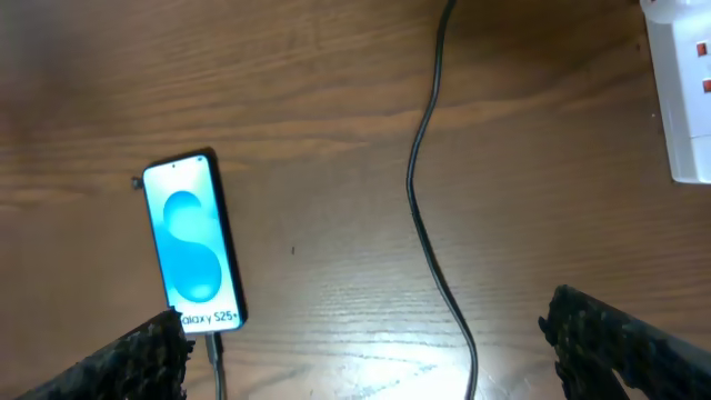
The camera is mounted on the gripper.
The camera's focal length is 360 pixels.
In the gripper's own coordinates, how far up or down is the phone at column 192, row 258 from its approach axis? down by 109 mm
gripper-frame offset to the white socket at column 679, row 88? right by 200 mm, then up by 42 mm, then forward by 157 mm
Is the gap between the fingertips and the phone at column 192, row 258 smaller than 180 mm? no
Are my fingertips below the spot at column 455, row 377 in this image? no
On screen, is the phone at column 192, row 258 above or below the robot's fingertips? above
